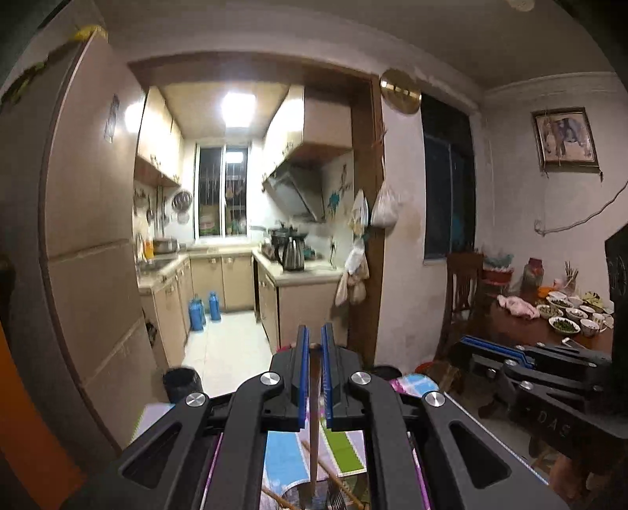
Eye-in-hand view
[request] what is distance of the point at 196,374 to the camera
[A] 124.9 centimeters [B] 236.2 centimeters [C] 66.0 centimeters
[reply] [A]
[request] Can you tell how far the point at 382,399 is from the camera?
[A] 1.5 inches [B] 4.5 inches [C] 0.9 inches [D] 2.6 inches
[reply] [D]
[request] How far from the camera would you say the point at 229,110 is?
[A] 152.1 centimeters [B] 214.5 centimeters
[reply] [B]
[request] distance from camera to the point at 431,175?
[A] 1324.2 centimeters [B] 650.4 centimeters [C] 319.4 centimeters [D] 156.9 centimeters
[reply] [D]
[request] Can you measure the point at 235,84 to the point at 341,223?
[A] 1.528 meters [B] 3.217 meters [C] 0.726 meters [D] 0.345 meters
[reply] [A]
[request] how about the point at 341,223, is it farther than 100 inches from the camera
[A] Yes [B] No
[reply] [B]
